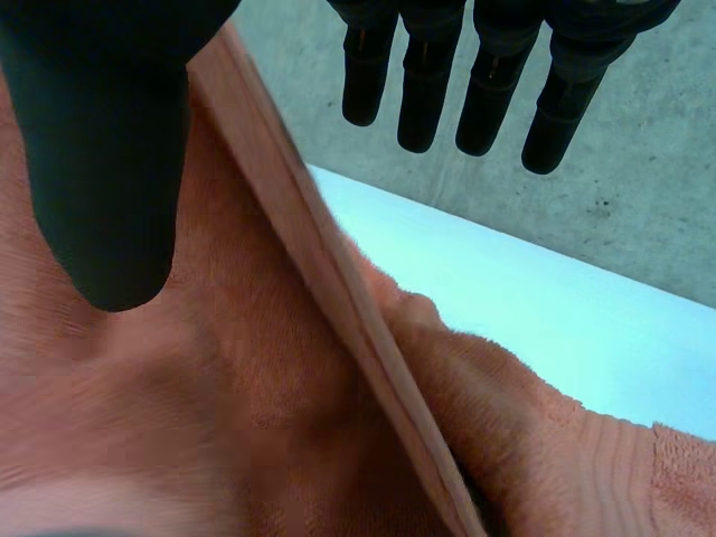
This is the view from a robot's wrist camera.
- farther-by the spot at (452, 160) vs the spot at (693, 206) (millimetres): 127
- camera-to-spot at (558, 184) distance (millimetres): 554
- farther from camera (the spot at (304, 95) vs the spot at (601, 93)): spot at (304, 95)
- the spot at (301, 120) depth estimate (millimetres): 725
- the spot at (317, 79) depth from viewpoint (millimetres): 691
